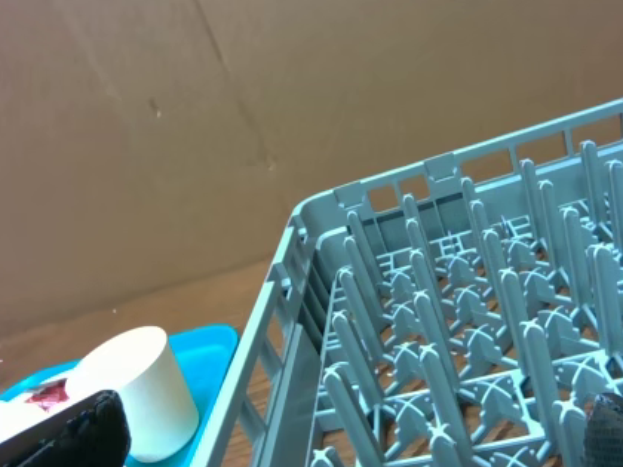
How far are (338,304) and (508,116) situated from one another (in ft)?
0.983

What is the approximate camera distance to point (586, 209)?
425 mm

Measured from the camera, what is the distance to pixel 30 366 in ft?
2.125

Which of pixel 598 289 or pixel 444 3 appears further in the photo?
pixel 444 3

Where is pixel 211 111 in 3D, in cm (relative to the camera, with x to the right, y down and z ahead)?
(-11.8, -14.5, 59.1)

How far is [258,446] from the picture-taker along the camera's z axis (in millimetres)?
265

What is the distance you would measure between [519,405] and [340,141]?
384 mm

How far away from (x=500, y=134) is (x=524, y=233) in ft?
0.522

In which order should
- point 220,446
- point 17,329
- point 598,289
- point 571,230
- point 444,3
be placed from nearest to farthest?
point 220,446
point 598,289
point 571,230
point 444,3
point 17,329

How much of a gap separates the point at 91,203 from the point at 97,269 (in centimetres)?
10.2

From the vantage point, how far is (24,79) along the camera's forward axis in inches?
23.84

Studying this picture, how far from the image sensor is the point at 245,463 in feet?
1.153

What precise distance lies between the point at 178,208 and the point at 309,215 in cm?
23.8

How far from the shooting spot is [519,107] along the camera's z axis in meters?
0.539

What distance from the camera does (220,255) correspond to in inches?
26.63

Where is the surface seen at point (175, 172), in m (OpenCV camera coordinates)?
(-0.171, -0.077, 0.632)

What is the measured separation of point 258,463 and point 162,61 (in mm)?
472

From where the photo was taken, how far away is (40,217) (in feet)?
2.260

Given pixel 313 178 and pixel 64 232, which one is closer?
pixel 313 178

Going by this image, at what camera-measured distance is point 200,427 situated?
1.271 feet

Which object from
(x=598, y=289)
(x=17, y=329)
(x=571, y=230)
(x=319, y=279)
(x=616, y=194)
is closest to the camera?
(x=598, y=289)

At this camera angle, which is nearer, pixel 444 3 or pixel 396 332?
pixel 396 332

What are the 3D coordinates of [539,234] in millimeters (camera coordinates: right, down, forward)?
(208, 1, 422)
